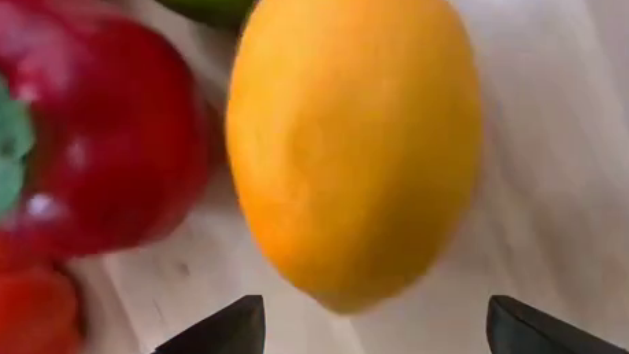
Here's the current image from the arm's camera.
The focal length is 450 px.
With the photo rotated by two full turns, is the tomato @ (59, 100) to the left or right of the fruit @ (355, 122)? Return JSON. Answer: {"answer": "left"}
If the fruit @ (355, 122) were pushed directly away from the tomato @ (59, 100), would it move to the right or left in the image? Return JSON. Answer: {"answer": "right"}
